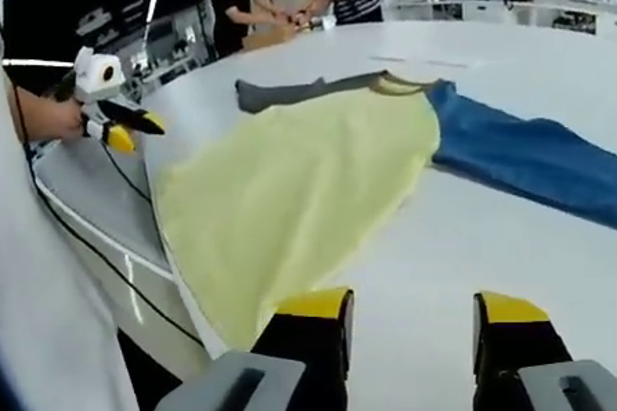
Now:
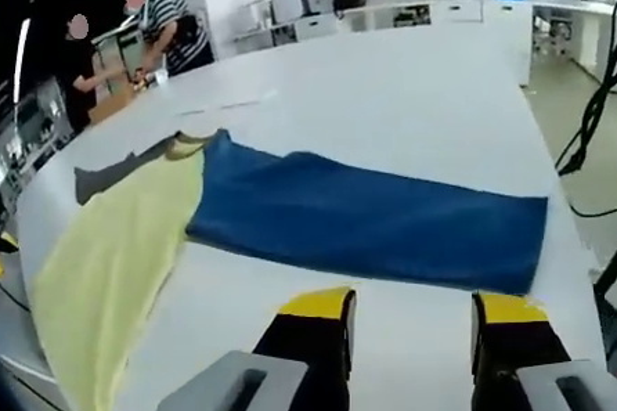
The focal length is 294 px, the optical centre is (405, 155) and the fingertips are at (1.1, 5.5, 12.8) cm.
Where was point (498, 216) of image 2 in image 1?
out of view
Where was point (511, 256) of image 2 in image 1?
out of view
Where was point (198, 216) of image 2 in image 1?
[446, 148]
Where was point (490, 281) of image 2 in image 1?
out of view
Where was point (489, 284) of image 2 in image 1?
out of view
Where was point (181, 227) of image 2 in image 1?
[426, 155]
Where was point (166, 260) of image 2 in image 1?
[409, 181]
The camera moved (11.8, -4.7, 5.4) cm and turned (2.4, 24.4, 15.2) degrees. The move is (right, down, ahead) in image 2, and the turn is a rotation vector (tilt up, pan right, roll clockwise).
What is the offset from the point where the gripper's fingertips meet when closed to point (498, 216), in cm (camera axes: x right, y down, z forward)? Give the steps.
Same point in image 1: out of view, so can't triangulate
Depth ≈ 20.6 cm
Right of the camera ≈ 6.9 cm
Down from the camera ≈ 4.5 cm
Offset = (right, down, depth) - fingertips = (6.9, 4.5, 20.6) - (1.1, 5.5, 12.8) = (5.8, -1.0, 7.8) cm
Between the fingers? no
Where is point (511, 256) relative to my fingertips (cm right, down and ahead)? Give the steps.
Same point in image 1: out of view, so can't triangulate
Depth ≈ 17.4 cm
Right of the camera ≈ 6.8 cm
Down from the camera ≈ 6.5 cm
Offset = (right, down, depth) - fingertips = (6.8, 6.5, 17.4) - (1.1, 5.5, 12.8) = (5.7, 1.0, 4.6) cm
Between the fingers? no
